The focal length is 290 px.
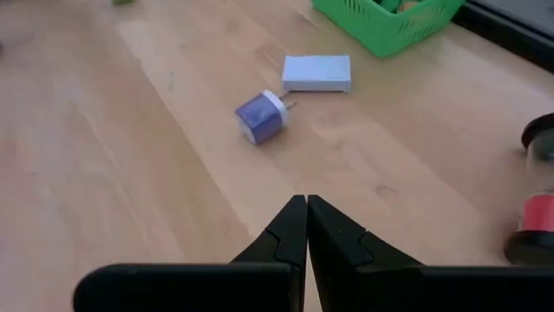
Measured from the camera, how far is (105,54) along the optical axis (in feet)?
1.10

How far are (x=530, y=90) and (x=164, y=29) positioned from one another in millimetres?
391

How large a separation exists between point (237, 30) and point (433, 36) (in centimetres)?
21.5

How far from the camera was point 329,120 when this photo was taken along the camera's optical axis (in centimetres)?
25.3

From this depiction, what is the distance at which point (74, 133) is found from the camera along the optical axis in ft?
0.90

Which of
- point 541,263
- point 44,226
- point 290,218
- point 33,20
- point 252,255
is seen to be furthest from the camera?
point 33,20

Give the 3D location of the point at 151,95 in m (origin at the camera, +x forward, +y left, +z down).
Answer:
(0.292, 0.130, -0.063)

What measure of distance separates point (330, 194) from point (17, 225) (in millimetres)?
252

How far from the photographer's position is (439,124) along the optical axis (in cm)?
23.9

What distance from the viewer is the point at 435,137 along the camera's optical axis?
0.762ft

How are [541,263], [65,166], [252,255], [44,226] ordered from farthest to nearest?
1. [65,166]
2. [44,226]
3. [541,263]
4. [252,255]

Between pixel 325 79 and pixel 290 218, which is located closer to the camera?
pixel 290 218

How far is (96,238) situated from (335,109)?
22.3 centimetres

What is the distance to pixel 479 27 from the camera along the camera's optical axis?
28.6 cm

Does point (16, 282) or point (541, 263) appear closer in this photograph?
point (541, 263)

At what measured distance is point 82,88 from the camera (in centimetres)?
30.9

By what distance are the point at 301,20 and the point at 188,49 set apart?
13.6 centimetres

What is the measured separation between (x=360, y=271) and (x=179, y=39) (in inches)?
13.84

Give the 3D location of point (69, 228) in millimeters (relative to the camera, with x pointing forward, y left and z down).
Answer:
(222, 164, 57)

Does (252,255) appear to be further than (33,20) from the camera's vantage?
No

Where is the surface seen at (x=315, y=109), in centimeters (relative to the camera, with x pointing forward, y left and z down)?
(26.0, -3.5, -4.2)

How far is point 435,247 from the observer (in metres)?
0.19

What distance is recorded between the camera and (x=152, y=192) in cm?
23.2
